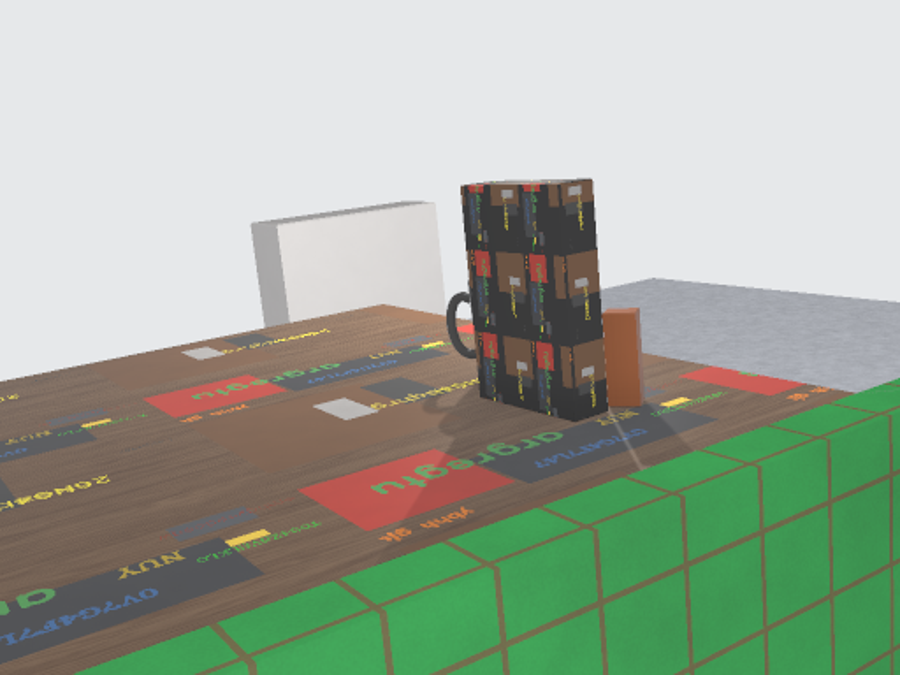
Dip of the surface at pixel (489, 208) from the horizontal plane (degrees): 90
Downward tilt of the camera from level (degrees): 12
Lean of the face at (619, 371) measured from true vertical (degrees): 0
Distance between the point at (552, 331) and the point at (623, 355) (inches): 2.7
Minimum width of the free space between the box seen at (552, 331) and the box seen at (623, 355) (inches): 0.4
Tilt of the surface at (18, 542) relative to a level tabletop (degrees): 0
